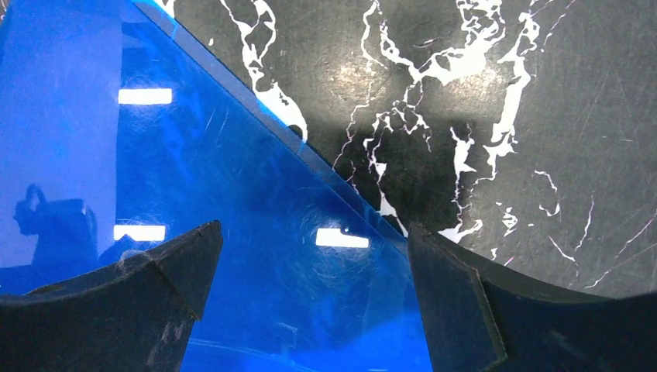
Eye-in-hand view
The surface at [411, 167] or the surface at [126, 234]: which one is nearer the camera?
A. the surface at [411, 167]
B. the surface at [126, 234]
A. the surface at [411, 167]
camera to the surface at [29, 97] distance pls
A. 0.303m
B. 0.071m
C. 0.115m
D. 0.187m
D. 0.187m
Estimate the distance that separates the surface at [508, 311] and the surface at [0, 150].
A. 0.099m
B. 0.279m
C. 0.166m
B. 0.279m
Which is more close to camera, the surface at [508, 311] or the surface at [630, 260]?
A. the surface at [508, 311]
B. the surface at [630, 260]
A. the surface at [508, 311]
